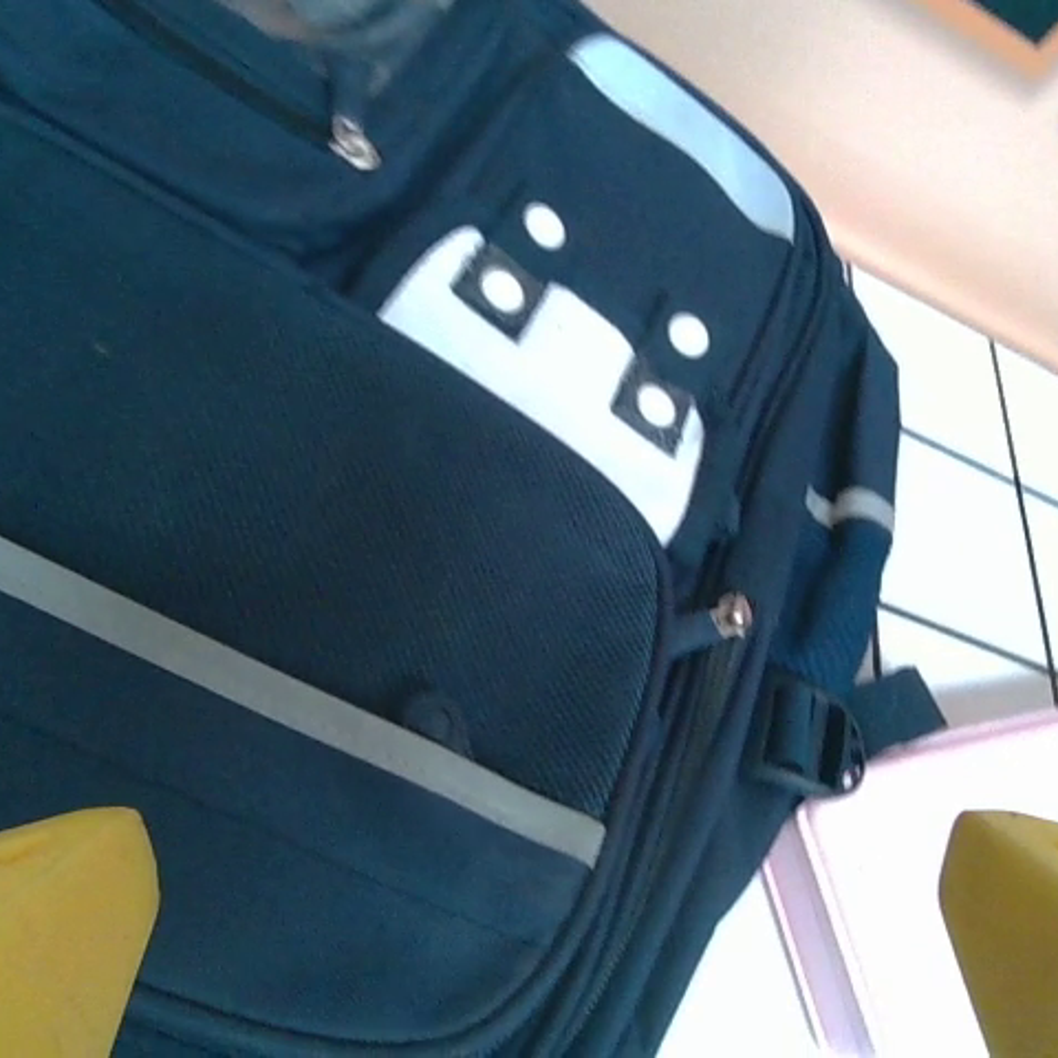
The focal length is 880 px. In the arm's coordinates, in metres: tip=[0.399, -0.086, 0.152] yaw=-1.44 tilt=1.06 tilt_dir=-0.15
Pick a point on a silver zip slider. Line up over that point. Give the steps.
Silver zip slider: at (351, 142)
Going straight down, the gripper lands at: (325, 937)
Offset right in the picture: about -0.024 m, after correcting for the viewing angle (in raw pixels, the point is right of the landing spot)
Offset up in the picture: about 0.208 m
Picture right, in the arm's axes = (cos(yaw), sin(yaw)) = (cos(-1.44), sin(-1.44)) = (0.130, -0.991)
Picture up, in the arm's axes = (-sin(yaw), cos(yaw)) = (0.991, 0.130)
Move = offset right * picture right + offset up * picture up = -0.024 * (0.130, -0.991) + 0.208 * (0.991, 0.130) = (0.203, 0.051) m
Goal = tip + move = (0.399, -0.086) + (0.203, 0.051) = (0.602, -0.035) m
Distance to move = sqrt(0.203^2 + 0.051^2) = 0.209 m
Already lined up (within 0.02 m)? 0.209 >= 0.02, so no
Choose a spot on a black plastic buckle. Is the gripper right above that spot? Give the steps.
Black plastic buckle: at (807, 739)
Going straight down, the gripper lands at: (325, 937)
Offset right in the picture: about 0.131 m
Offset up in the picture: about 0.057 m
Picture right, in the arm's axes = (cos(yaw), sin(yaw)) = (cos(-1.44), sin(-1.44)) = (0.130, -0.991)
Picture up, in the arm's axes = (-sin(yaw), cos(yaw)) = (0.991, 0.130)
Move = offset right * picture right + offset up * picture up = 0.131 * (0.130, -0.991) + 0.057 * (0.991, 0.130) = (0.074, -0.122) m
Goal = tip + move = (0.399, -0.086) + (0.074, -0.122) = (0.473, -0.208) m
Distance to move = sqrt(0.074^2 + (-0.122)^2) = 0.143 m
Lined up (within 0.02 m)? 0.143 >= 0.02, so no
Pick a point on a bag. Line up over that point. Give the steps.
Bag: at (360, 483)
Going straight down, the gripper lands at: (325, 937)
Offset right in the picture: about -0.006 m, after correcting for the viewing angle (in raw pixels, the point is right of the landing spot)
Offset up in the picture: about 0.097 m
Picture right, in the arm's axes = (cos(yaw), sin(yaw)) = (cos(-1.44), sin(-1.44)) = (0.130, -0.991)
Picture up, in the arm's axes = (-sin(yaw), cos(yaw)) = (0.991, 0.130)
Move = offset right * picture right + offset up * picture up = -0.006 * (0.130, -0.991) + 0.097 * (0.991, 0.130) = (0.095, 0.019) m
Goal = tip + move = (0.399, -0.086) + (0.095, 0.019) = (0.494, -0.067) m
Distance to move = sqrt(0.095^2 + 0.019^2) = 0.097 m
Already lined up (within 0.02 m)? 0.097 >= 0.02, so no
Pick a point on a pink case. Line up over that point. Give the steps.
Pink case: at (856, 860)
Going straight down, the gripper lands at: (325, 937)
Offset right in the picture: about 0.154 m
Offset up in the picture: about 0.029 m
Picture right, in the arm's axes = (cos(yaw), sin(yaw)) = (cos(-1.44), sin(-1.44)) = (0.130, -0.991)
Picture up, in the arm's axes = (-sin(yaw), cos(yaw)) = (0.991, 0.130)
Move = offset right * picture right + offset up * picture up = 0.154 * (0.130, -0.991) + 0.029 * (0.991, 0.130) = (0.049, -0.149) m
Goal = tip + move = (0.399, -0.086) + (0.049, -0.149) = (0.448, -0.235) m
Distance to move = sqrt(0.049^2 + (-0.149)^2) = 0.157 m
Already lined up (within 0.02 m)? 0.157 >= 0.02, so no
